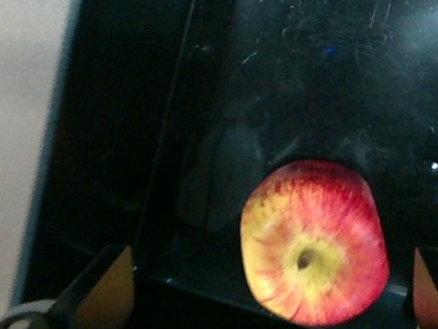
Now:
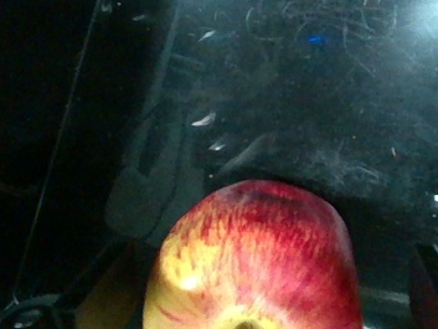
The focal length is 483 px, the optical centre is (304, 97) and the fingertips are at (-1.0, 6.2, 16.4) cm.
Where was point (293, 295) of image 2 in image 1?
[338, 222]
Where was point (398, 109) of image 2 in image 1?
[399, 104]
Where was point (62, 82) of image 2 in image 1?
[161, 104]
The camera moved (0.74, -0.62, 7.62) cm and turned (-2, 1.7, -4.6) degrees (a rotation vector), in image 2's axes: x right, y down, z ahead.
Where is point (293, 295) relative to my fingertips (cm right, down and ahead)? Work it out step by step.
Match in image 1: (338, 222)
Lens distortion: small
With the camera's turn undone = (338, 222) rotated by (2, -1.7, 4.6) degrees = (314, 206)
Parallax in y = 206 - 295 = -89 px
Pixels from centre = 206 - 97 = 109 px
Depth = (focal length · move down - pixels from centre · move ahead) / parallax = (483 · (-0.62) - 109 · 7.62) / (-89) = (-299.46 - 830.58) / (-89) = -1130.04 / (-89) = 12.7 cm
Right of the camera = (x - centre x) · depth / focal length = (293 - 304) · 12.7 / 483 = -0.3 cm
Down from the camera = (y - centre y) · depth / focal length = (295 - 97) · 12.7 / 483 = 5.2 cm
Offset = (right, down, depth) - fingertips = (-0.3, 5.2, 12.7) - (-1.0, 6.2, 16.4) = (0.7, -1.0, -3.7) cm
Between the fingers? maybe
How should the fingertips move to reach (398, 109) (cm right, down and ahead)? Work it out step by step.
Match in image 1: (399, 104)
Lens distortion: small
With the camera's turn undone = (399, 104) rotated by (2, -1.7, 4.6) degrees = (384, 94)
Parallax in y = 94 - 109 = -15 px
Pixels from centre = 94 - 97 = -3 px
Depth = (focal length · move down - pixels from centre · move ahead) / parallax = (483 · (-0.62) - (-3) · 7.62) / (-15) = (-299.46 - (-22.86)) / (-15) = -276.6 / (-15) = 18.4 cm
Right of the camera = (x - centre x) · depth / focal length = (398 - 304) · 18.4 / 483 = 3.6 cm
Down from the camera = (y - centre y) · depth / focal length = (109 - 97) · 18.4 / 483 = 0.5 cm
Offset = (right, down, depth) - fingertips = (3.6, 0.5, 18.4) - (-1.0, 6.2, 16.4) = (4.6, -5.7, 2.0) cm
Between the fingers? no
